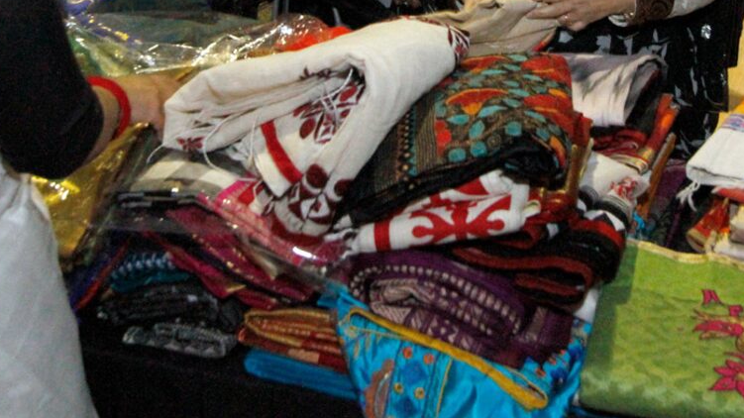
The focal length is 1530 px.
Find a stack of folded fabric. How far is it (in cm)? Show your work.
Position in the image: (408, 220)
Opposite edges: (125, 184), (623, 242)
Size in pixels = sqrt((623 - 125)^2 + (242 - 184)^2) = 501 px
True size ≈ 60.7 cm
Depth = focal length * true size / size in pixels = 1530 * 60.7 / 501 = 185.4 cm
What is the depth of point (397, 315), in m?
1.829
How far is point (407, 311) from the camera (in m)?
1.828
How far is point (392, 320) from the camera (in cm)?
183.2
